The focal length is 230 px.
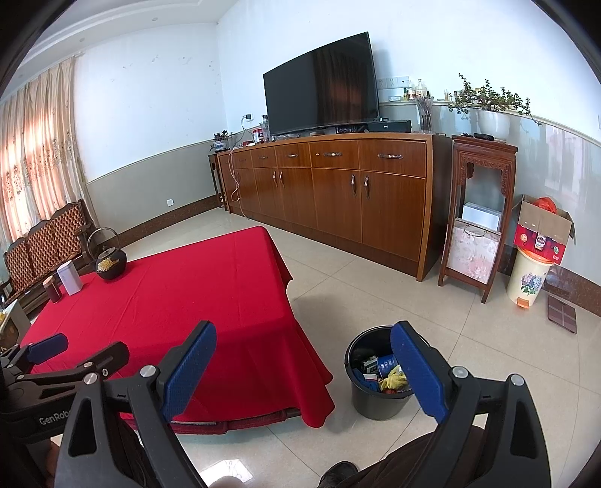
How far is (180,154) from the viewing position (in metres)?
2.49

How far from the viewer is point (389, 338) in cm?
63.9

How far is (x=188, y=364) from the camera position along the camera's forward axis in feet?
0.29

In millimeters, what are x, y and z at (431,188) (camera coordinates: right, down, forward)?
(594, -327, 915)

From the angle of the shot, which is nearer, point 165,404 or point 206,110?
point 165,404

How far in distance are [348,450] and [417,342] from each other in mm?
671

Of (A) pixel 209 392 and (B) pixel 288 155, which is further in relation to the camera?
(B) pixel 288 155

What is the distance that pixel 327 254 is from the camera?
1545 millimetres

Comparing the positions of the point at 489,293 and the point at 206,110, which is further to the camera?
the point at 206,110

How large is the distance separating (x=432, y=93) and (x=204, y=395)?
1766 millimetres

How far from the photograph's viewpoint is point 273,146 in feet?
5.31

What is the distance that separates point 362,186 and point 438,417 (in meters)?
1.27

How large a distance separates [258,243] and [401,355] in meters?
0.66

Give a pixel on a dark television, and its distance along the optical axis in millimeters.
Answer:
(321, 85), 1357 millimeters

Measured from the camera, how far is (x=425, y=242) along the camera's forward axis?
105.5 centimetres

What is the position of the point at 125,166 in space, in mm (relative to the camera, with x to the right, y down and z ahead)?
(-2194, -1138, 2052)

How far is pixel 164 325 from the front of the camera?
0.43 m

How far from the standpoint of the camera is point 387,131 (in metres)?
1.03
